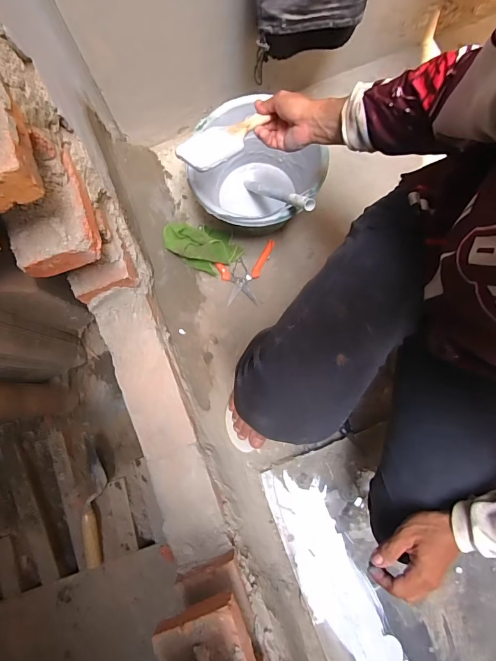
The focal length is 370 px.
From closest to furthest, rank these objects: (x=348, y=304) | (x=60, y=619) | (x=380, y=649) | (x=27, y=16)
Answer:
1. (x=348, y=304)
2. (x=27, y=16)
3. (x=380, y=649)
4. (x=60, y=619)

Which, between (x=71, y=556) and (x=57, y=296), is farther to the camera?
(x=71, y=556)

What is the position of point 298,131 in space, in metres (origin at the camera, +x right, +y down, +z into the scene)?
(0.079, -0.312, 0.590)

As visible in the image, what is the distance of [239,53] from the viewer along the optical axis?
2.605ft

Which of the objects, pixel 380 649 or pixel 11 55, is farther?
pixel 380 649

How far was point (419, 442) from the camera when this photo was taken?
554 millimetres

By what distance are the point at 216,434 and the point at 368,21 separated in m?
0.978

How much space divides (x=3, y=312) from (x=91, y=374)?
335mm

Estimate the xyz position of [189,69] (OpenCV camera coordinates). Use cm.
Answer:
(-12.2, -54.8, 78.9)

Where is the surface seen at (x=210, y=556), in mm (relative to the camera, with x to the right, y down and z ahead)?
(-59, 358, 590)

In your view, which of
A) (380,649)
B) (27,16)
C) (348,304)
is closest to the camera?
(348,304)

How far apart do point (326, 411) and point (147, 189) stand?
28.77 inches

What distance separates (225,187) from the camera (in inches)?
36.62

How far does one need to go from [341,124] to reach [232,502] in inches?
25.84

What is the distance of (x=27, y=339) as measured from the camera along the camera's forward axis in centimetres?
69.3

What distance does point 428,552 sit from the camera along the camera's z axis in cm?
47.3

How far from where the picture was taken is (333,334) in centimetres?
36.8

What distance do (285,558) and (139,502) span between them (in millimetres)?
341

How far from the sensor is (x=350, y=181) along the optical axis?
87.9 centimetres

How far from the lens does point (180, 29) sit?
70.7 cm

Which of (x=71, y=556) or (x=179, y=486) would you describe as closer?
(x=179, y=486)

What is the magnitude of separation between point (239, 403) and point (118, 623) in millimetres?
703

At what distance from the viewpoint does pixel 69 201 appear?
1.602 feet
